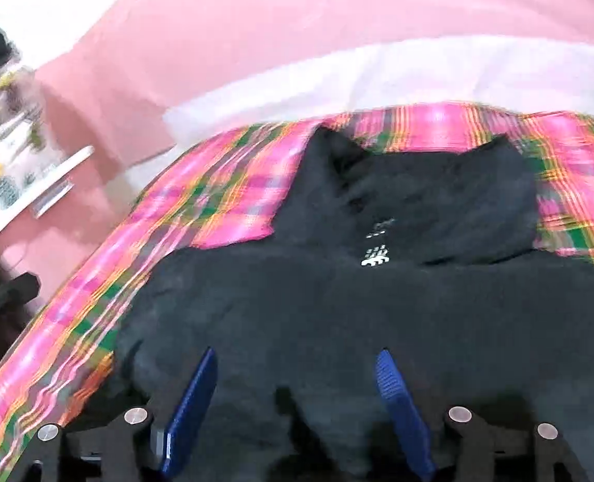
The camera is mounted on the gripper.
For the log: distance between the point at (x=481, y=219) and the point at (x=284, y=81), in centimetres?
Roughly 63.1 centimeters.
What's the range from the camera to the point at (x=284, y=81), in centimetres?
Roughly 71.7 centimeters.
Distance of the point at (x=485, y=30) from the lens, in centimetres?
Roughly 45.3 centimeters.
Would you say the point at (x=293, y=134) lies more than 34 centimeters from where the camera is? (yes/no)
Yes.
